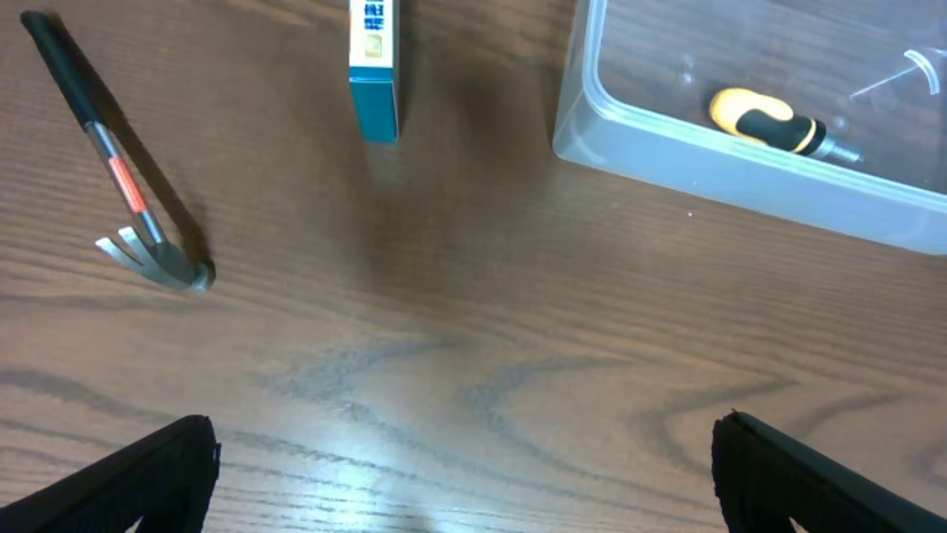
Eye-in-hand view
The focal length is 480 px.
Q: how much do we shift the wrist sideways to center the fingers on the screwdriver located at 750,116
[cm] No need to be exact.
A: Roughly 17cm to the right for the screwdriver located at 750,116.
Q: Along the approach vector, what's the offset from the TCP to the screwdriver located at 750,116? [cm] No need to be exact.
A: Still 24cm.
